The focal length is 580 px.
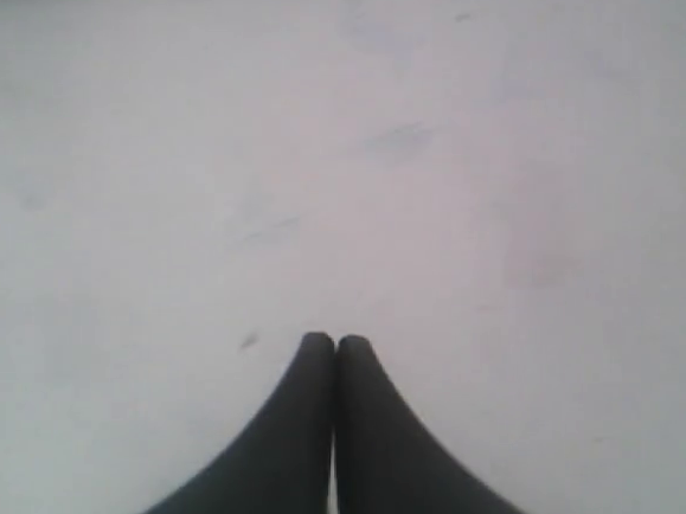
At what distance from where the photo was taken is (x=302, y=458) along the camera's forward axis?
7.5cm

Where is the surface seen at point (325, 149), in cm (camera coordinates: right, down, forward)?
(-0.7, -4.3, 23.2)

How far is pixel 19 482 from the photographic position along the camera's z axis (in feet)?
0.814

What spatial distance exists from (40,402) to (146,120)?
0.405 feet

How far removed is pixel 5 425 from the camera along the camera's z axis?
0.805ft

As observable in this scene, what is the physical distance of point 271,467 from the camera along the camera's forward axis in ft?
0.238

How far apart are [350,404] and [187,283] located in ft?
0.524

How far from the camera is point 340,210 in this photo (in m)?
0.234

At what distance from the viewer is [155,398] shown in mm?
242

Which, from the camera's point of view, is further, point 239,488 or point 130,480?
point 130,480

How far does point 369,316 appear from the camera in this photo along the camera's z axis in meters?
0.237

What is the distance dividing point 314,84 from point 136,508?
0.617 feet

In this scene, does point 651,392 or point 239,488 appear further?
point 651,392

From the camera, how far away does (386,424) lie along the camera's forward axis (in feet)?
0.278

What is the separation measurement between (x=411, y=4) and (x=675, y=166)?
0.399ft

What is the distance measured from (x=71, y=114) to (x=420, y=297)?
0.158 m

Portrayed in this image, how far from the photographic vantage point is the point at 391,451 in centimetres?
7.8

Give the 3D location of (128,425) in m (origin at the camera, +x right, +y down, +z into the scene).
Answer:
(-0.088, 0.069, 0.244)

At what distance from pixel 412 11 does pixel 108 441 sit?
0.213 metres

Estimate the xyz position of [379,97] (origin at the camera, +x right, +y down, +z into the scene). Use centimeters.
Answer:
(1.5, -6.4, 23.0)
